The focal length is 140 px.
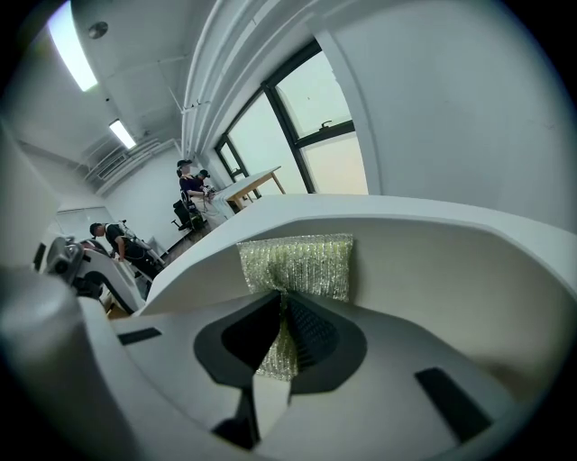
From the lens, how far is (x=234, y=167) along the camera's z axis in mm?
3384

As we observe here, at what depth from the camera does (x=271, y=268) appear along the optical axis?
0.122 meters

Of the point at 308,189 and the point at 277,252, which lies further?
the point at 308,189

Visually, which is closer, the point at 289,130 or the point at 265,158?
the point at 289,130

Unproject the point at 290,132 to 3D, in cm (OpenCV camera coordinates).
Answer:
(5.9, -119.6, 154.7)

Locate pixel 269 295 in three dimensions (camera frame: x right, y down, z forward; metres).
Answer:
(-0.013, 0.053, 0.096)

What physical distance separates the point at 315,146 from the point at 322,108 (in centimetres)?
45.2

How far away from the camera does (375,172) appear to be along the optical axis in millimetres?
941

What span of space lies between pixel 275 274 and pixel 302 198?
13.99 inches

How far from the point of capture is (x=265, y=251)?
12.4 cm

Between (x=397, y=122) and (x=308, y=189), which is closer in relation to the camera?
(x=397, y=122)

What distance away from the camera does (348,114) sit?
997mm

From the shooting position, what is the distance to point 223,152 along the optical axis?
324.8 centimetres

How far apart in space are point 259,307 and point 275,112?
202.6 cm

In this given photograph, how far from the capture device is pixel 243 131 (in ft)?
7.169

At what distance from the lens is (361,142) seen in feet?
2.854

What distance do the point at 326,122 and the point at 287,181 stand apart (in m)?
1.182

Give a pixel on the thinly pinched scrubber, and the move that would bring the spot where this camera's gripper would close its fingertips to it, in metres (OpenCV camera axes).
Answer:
[297,266], offset (0.018, -0.016, 0.015)
